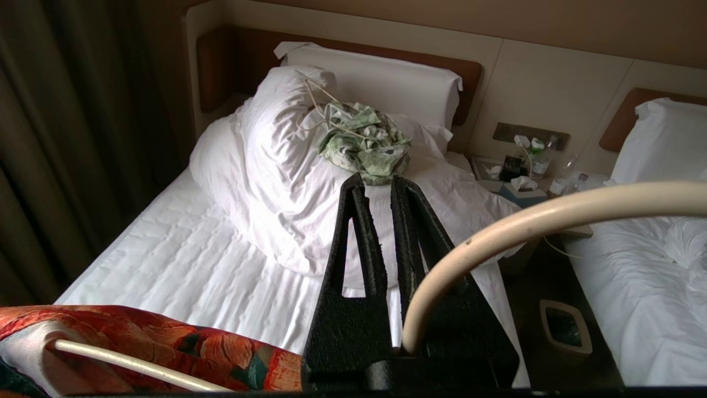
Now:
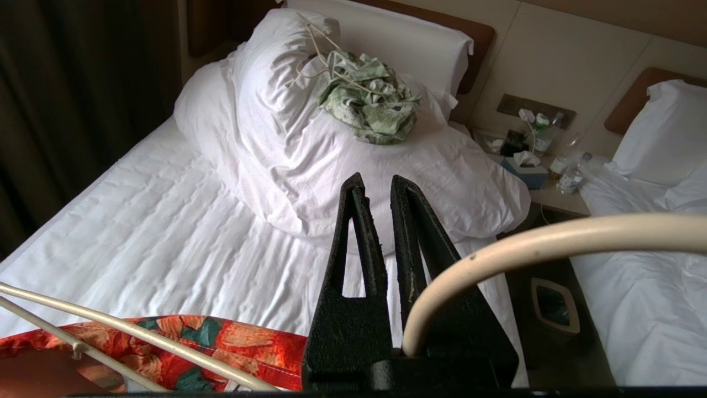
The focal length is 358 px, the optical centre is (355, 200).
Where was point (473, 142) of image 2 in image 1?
[466, 175]
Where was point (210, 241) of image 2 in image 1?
[226, 284]
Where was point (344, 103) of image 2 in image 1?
[341, 151]
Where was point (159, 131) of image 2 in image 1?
[176, 183]
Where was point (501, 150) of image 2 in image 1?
[500, 175]
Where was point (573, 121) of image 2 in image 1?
[568, 143]
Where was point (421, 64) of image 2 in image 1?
[414, 103]
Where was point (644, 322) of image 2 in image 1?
[652, 339]
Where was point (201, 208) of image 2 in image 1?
[217, 253]
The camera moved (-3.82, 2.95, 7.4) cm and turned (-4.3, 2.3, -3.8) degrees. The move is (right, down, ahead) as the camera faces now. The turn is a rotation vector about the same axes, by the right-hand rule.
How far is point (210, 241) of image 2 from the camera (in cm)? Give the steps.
In image 1: (226, 284)
Lens distortion: small
Corrected for the turn = (226, 284) rotated by (4.3, -2.3, 3.8) degrees = (207, 248)
Shift in y = 248 - 241 = 7 px, too small to triangulate
Depth by eye ≈ 89.7 cm
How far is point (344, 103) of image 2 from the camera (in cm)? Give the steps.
In image 1: (341, 151)
Lens distortion: small
Corrected for the turn = (341, 151) rotated by (4.3, -2.3, 3.8) degrees = (331, 122)
Shift in y = 122 - 103 = 19 px
Pixels from centre = 122 - 200 = -78 px
Depth = (focal length * move down - pixels from centre * move ahead) / shift = (358 * 2.95 - (-78) * 7.4) / 19 = (1056.1 - (-577.2)) / 19 = 1633.3 / 19 = 86.0 cm
